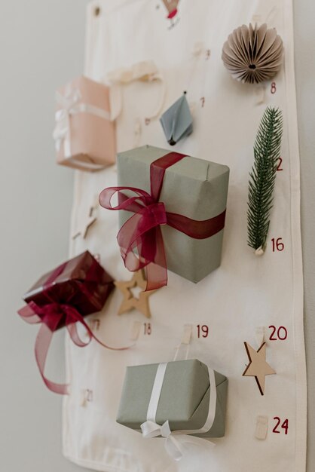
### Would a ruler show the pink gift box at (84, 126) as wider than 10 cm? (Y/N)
N

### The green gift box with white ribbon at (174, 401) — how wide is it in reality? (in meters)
0.082 m

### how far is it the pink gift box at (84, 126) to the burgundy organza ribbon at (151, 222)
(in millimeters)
162 mm

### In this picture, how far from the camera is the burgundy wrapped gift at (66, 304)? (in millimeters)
711 mm

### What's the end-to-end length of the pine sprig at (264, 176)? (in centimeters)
11.6 cm

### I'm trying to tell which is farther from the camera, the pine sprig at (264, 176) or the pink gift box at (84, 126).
the pink gift box

